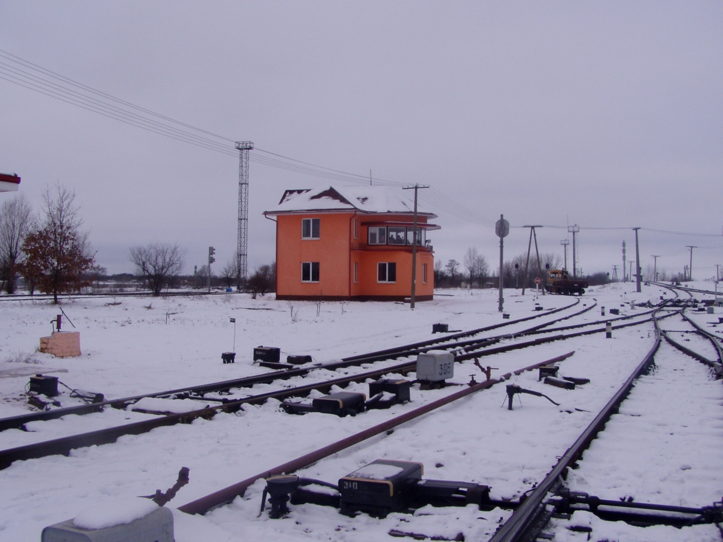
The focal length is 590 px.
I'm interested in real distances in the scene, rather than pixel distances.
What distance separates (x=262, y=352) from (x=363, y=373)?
9.12 ft

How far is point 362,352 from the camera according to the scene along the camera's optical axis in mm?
15594

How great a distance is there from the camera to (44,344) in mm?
13859

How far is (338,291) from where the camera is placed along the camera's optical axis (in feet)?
130

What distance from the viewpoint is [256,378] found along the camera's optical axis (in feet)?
34.6

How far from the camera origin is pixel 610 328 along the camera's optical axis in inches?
765

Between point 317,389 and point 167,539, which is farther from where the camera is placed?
point 317,389

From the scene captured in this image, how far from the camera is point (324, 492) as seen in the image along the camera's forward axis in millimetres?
5000

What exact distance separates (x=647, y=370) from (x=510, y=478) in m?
8.39

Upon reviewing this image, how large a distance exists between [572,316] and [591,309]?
28.0 feet

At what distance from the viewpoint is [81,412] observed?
7969mm

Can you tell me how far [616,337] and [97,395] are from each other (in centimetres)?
1700

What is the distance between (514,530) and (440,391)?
20.2 ft

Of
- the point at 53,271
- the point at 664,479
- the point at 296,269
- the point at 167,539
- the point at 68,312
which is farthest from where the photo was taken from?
the point at 296,269

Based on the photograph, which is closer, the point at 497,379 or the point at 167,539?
the point at 167,539

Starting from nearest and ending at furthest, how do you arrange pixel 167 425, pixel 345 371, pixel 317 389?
pixel 167 425 → pixel 317 389 → pixel 345 371

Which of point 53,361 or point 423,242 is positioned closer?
point 53,361

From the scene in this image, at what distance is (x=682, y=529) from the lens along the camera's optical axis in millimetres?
4297

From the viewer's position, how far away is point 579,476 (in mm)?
5543

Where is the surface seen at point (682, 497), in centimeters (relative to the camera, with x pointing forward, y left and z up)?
(507, -275, -194)

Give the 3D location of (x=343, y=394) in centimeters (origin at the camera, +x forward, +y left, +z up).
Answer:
(853, 26, -179)

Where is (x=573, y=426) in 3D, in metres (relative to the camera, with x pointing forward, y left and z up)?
(7.62, -2.73, -2.01)

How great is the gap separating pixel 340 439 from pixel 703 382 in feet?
25.8
